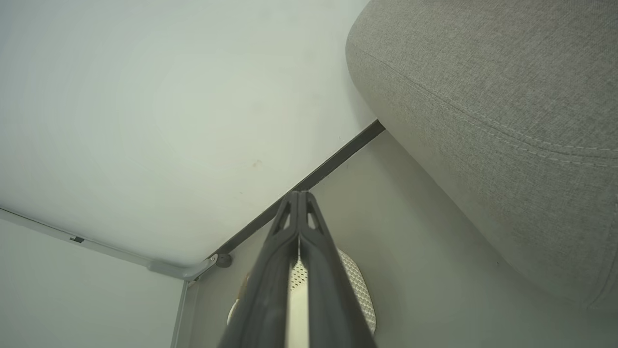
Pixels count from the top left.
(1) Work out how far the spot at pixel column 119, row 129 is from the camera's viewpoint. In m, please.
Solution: The depth is 0.597 m.
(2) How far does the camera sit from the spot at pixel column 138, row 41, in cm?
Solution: The camera is 47.8 cm from the spot at pixel column 138, row 41.
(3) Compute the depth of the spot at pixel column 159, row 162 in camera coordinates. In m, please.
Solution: 0.682 m.
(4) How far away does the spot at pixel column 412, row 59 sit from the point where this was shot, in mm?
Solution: The camera is 273 mm from the spot at pixel column 412, row 59.
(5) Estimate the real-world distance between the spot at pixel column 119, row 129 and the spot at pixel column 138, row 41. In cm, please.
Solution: Roughly 23.5 cm in a straight line.
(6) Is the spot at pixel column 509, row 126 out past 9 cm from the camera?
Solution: Yes
